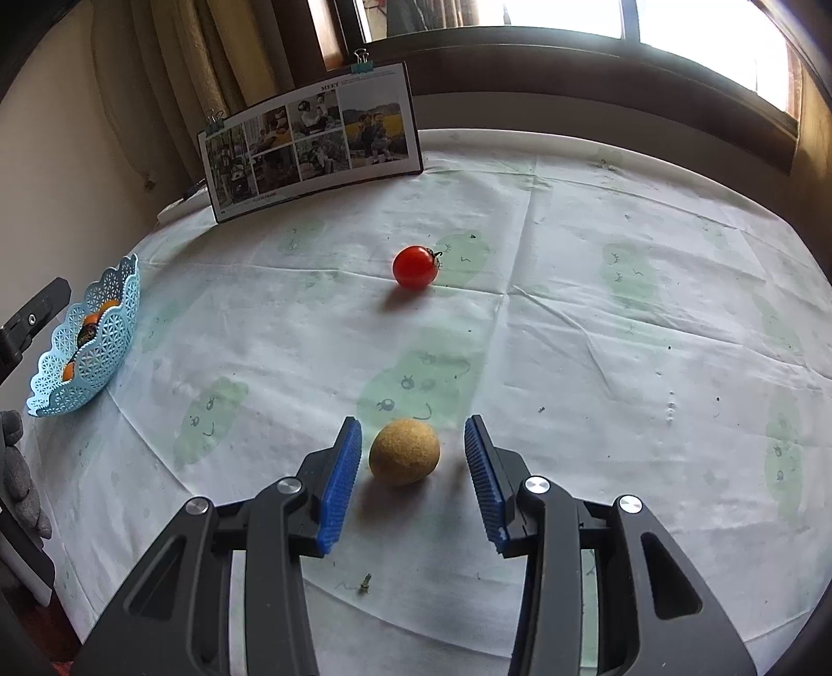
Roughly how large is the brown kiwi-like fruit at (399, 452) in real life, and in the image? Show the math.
Actual span: about 2.6 cm
Opposite edges: (370, 452), (439, 452)
Apparent span = 439 - 370 = 69 px
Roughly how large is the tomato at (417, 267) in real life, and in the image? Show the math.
Actual span: about 2.8 cm
Opposite edges: (392, 267), (438, 267)
Apparent span = 438 - 392 = 46 px
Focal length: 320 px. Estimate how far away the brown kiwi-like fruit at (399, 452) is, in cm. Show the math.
Distance = focal length * actual span / apparent span = 320 * 2.6 / 69 = 12.1 cm
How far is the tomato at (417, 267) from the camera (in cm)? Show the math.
Distance = focal length * actual span / apparent span = 320 * 2.8 / 46 = 19.5 cm
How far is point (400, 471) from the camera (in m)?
0.111
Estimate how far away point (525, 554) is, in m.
0.064
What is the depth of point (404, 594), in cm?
9.3
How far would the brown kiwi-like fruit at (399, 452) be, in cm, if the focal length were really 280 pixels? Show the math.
Distance = focal length * actual span / apparent span = 280 * 2.6 / 69 = 10.6 cm
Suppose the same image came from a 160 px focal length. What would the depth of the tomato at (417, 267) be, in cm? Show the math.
Distance = focal length * actual span / apparent span = 160 * 2.8 / 46 = 9.7 cm
